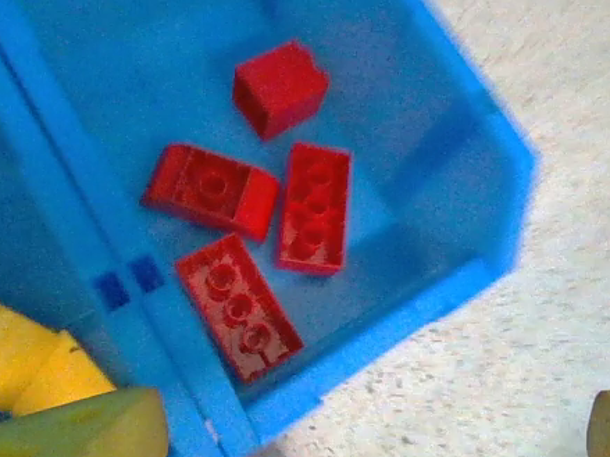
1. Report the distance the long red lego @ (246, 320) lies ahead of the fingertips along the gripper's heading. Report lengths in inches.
~5.2 in
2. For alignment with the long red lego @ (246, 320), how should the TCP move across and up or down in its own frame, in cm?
Left 5.9 cm, then down 8.0 cm
